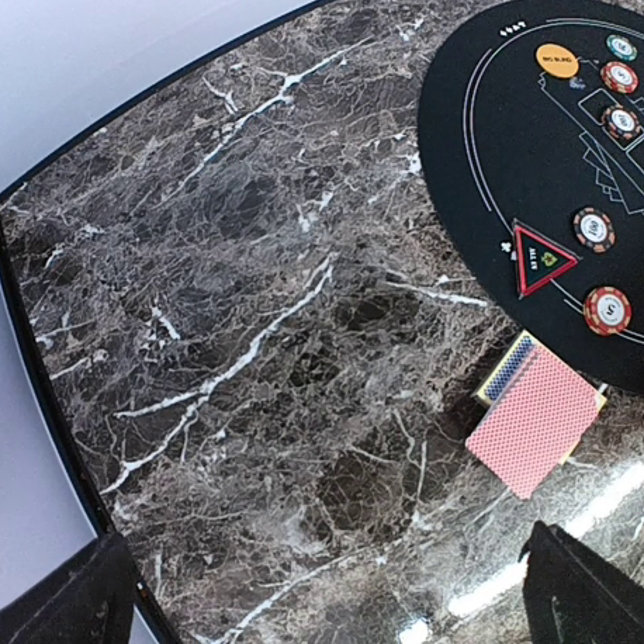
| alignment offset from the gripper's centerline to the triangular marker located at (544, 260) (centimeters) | right by 19, then down by 3 |
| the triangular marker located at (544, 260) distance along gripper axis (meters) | 0.30 |
